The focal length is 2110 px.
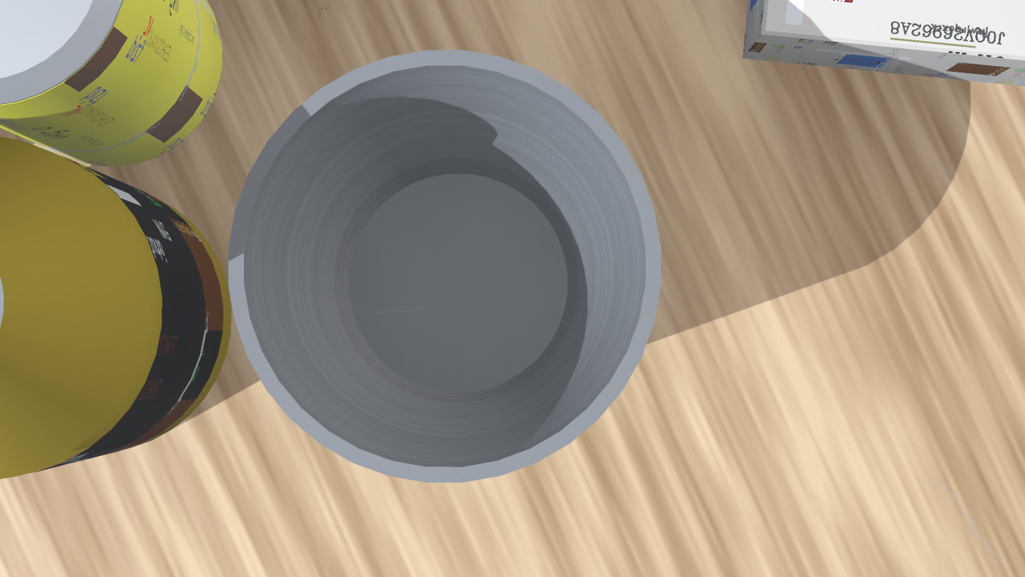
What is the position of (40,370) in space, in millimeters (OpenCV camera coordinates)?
(-84, 14, 375)

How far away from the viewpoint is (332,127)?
427 millimetres

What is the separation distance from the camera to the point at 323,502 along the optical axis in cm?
51.2

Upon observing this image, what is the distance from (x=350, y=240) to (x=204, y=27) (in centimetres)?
6.1

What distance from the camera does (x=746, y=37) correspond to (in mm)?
510

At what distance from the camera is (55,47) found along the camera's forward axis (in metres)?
0.381

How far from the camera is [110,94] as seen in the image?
0.419 m

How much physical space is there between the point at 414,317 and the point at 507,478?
45 mm

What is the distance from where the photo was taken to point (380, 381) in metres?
0.487

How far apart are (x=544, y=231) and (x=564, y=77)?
3.8 cm

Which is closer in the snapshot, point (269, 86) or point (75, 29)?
point (75, 29)

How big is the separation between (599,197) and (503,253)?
7.2cm

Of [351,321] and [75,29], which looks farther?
[351,321]

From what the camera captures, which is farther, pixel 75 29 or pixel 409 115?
pixel 409 115

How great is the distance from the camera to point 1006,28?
47.5 cm

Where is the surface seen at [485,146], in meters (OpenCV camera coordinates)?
(-0.006, -0.032, 0.478)

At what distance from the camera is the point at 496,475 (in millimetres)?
408
